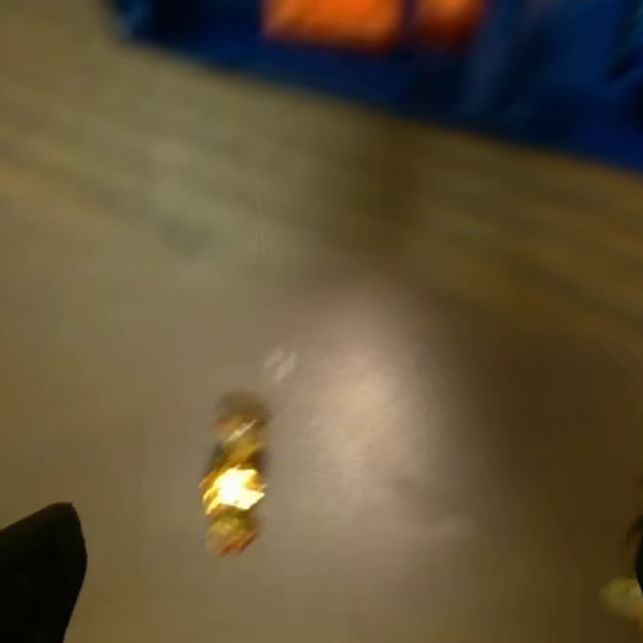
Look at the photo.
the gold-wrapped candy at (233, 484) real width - 0.020 meters
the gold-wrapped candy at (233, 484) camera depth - 0.221 meters
